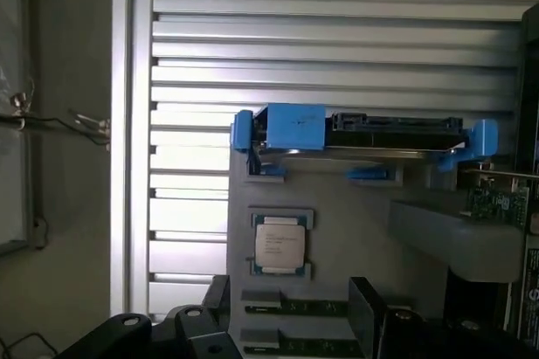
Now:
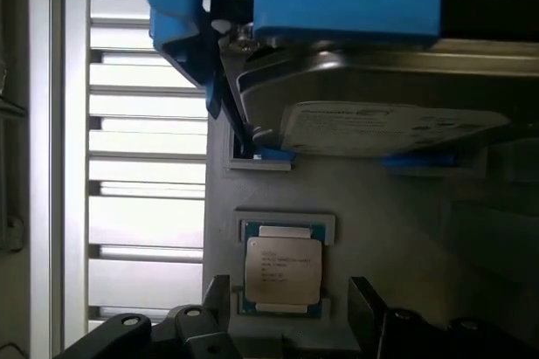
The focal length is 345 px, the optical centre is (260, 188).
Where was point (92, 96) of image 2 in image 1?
[152, 132]
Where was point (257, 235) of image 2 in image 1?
[262, 223]
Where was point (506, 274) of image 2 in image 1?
[411, 243]
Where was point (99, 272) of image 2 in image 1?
[156, 249]
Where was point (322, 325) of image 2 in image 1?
[306, 283]
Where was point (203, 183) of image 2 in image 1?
[227, 189]
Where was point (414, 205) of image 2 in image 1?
[366, 203]
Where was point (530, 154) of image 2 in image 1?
[438, 170]
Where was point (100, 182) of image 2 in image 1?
[155, 189]
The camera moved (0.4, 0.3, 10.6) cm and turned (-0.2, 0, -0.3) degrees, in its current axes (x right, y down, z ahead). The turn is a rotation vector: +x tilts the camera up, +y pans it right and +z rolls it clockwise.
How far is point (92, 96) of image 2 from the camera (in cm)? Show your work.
In image 1: (152, 132)
Lens distortion: small
With the camera's turn undone = (152, 132) rotated by (0.2, 0, 0.3) degrees = (152, 130)
Shift in x = 152 - 92 = 60 px
Pixels from centre = 152 - 260 = -108 px
Depth = (focal length · move right - pixels from centre · move ahead) / shift = (345 · 0.4 - (-108) · 10.6) / 60 = (138 - (-1144.8)) / 60 = 1282.8 / 60 = 21.4 cm
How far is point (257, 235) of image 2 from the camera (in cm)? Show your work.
In image 1: (262, 223)
Lens distortion: small
With the camera's turn undone = (262, 223) rotated by (0.2, 0, 0.3) degrees = (262, 222)
Shift in y = 222 - 235 = -13 px
Pixels from centre = 222 - 188 = 34 px
Depth = (focal length · move down - pixels from centre · move ahead) / shift = (345 · 0.3 - 34 · 10.6) / (-13) = (103.5 - 360.4) / (-13) = -256.9 / (-13) = 19.8 cm
